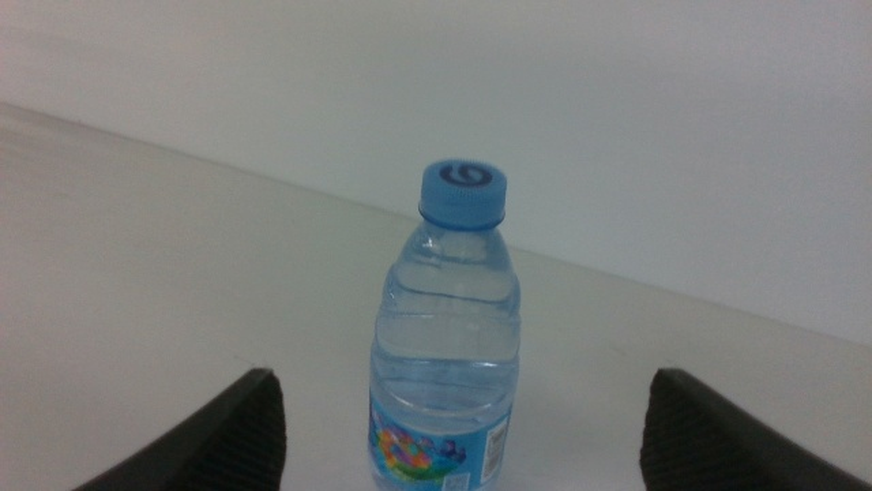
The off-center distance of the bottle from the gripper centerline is 0.4 centimeters to the left.
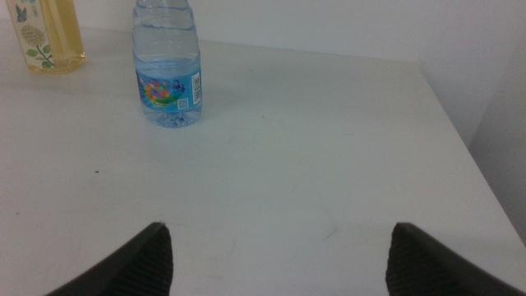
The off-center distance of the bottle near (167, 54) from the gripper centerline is 10.0 centimeters to the left.
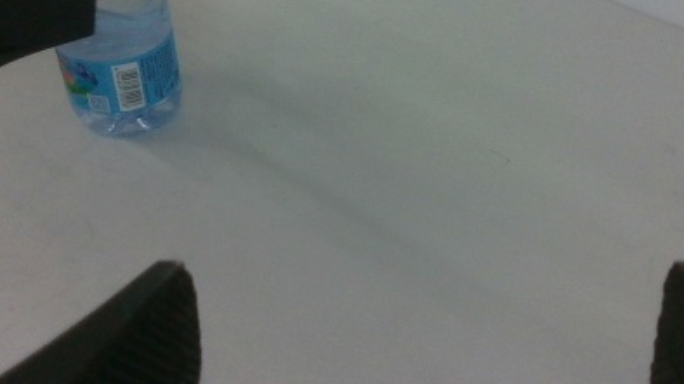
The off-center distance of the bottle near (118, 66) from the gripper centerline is 15.7 centimeters to the left.
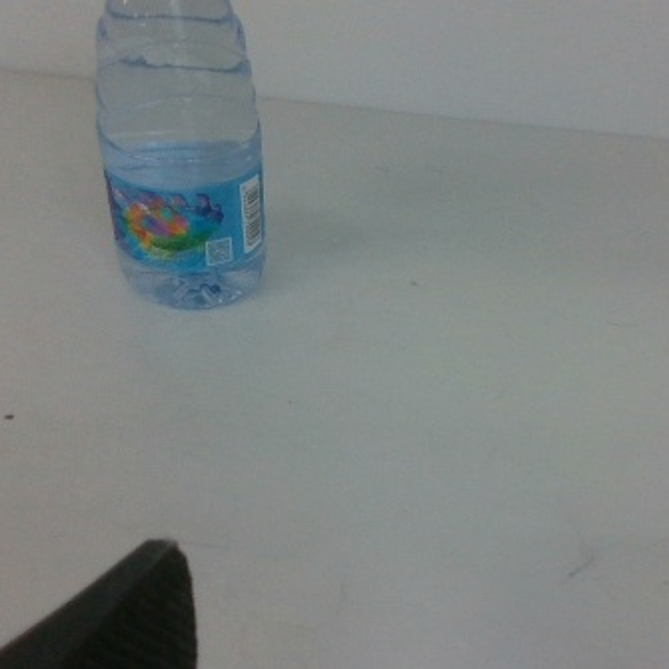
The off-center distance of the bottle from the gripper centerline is 10.1 centimeters to the left.
